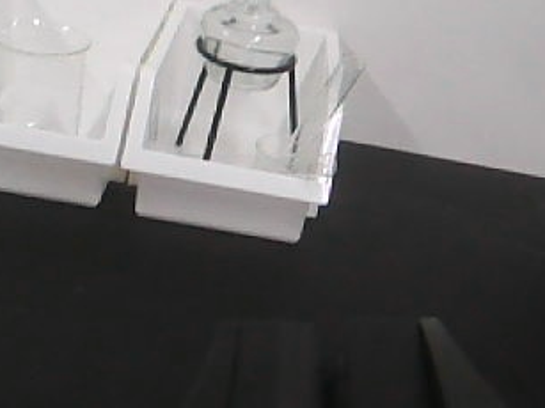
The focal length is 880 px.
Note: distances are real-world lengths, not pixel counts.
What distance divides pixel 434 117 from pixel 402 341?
78.5cm

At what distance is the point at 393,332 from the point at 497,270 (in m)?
0.631

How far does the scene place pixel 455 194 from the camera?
0.824 m

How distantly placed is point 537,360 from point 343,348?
555 millimetres

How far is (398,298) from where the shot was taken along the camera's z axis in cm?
65.7

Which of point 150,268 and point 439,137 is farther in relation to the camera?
point 439,137

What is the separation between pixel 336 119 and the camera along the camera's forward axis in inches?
25.90

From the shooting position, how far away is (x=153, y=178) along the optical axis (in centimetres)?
66.3

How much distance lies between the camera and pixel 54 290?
0.593m

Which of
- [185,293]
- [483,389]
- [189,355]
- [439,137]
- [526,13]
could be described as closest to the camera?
[483,389]

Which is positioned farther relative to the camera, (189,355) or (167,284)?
(167,284)

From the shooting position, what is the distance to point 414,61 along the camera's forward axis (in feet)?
2.764

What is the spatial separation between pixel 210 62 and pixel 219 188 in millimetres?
99

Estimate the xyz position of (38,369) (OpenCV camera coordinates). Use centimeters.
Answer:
(-13.6, 9.6, 52.9)

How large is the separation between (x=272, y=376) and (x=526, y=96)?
0.808 m

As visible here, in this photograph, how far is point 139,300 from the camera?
599mm

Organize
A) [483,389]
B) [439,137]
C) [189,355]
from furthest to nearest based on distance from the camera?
[439,137]
[189,355]
[483,389]

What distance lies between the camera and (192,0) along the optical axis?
0.820m

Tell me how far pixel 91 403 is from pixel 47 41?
1.240ft

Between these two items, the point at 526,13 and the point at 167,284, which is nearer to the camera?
the point at 167,284

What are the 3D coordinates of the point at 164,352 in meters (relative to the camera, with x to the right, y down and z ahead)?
(-0.067, 0.092, 0.560)

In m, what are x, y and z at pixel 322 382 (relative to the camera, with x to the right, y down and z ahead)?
(0.006, 0.020, 0.100)

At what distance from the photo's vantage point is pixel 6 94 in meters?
0.700
